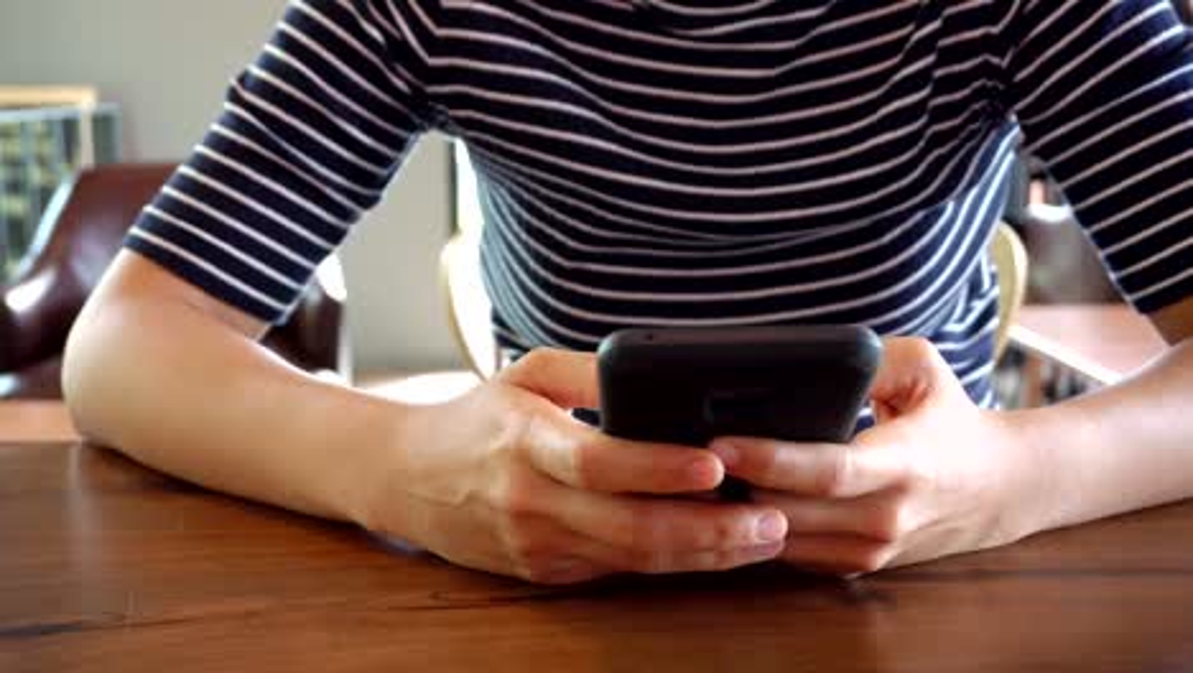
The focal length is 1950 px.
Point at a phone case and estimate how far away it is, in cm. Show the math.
Position in the image: (737, 383)
Opposite edges: (602, 388), (873, 376)
Apparent span = √((873 − 602)² + (388 − 376)²) = 271 px
True span ≈ 6.9 cm
Distance = focal length × true span / apparent span = 1950 × 6.9 / 271 = 49.6 cm
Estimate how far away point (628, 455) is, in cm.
51.9
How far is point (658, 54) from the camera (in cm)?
75.0
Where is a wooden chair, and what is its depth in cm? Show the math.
Position in the image: (480, 309)
Opposite edges: (449, 304), (1026, 279)
Apparent span = √((1026 − 449)² + (304 − 279)²) = 578 px
True span ≈ 39.0 cm
Distance = focal length × true span / apparent span = 1950 × 39.0 / 578 = 131.6 cm
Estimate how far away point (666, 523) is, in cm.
53.6
